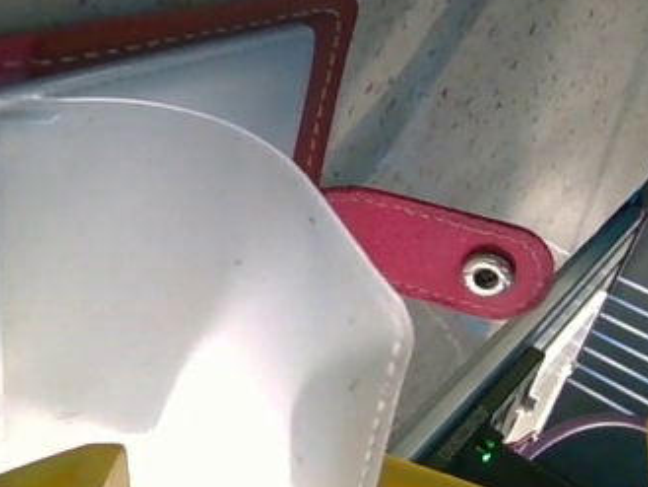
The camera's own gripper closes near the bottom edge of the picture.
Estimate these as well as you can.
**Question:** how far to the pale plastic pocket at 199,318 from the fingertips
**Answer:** The fingertips are 2.0 centimeters from the pale plastic pocket at 199,318.

